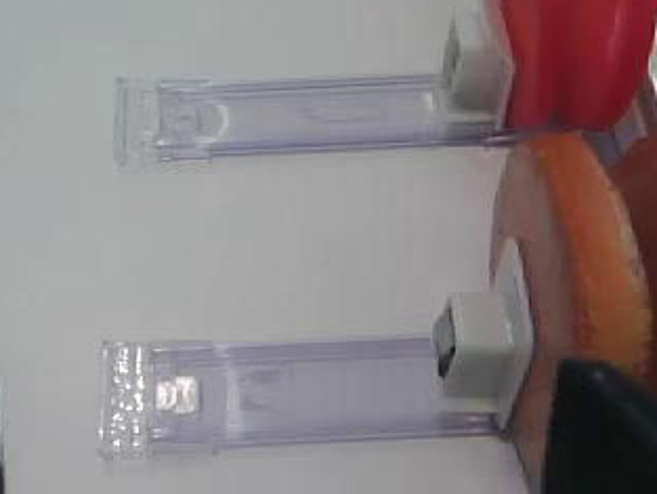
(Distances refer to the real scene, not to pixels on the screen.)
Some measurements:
> Now find how far the spot at pixel (116, 278) is from the spot at pixel (370, 354).
about 9.2 cm
> Find the depth of the spot at pixel (179, 32).
about 42.2 cm
> How far apart, point to point, are the spot at pixel (592, 331) and the spot at pixel (179, 32)?
about 23.9 cm
> Depth order question: does the spot at pixel (592, 331) come after the spot at pixel (116, 278) going away from the camera? True or false?
false
> Give me the direct distance from the spot at pixel (446, 110) to the spot at pixel (502, 150).
about 2.6 cm
> What's the depth of the spot at pixel (446, 110) in this frame?
about 39.4 cm
